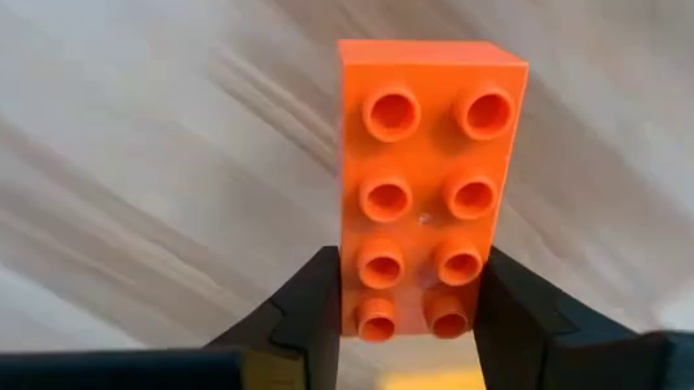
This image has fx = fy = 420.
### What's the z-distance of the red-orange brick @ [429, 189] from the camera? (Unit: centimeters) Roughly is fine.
around 8 centimeters

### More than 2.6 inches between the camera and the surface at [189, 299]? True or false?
true

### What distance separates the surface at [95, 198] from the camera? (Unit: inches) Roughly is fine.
around 6 inches

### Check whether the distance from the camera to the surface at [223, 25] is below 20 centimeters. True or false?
true

